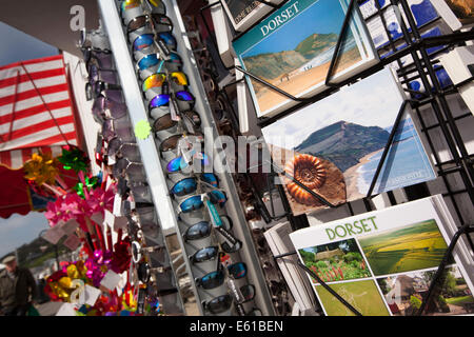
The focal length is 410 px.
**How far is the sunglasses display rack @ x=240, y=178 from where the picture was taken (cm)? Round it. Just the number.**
108

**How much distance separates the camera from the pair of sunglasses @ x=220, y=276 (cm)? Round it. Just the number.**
96

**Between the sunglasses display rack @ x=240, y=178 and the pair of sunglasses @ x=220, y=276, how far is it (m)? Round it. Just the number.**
0.26

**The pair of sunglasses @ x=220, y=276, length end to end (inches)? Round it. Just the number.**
5

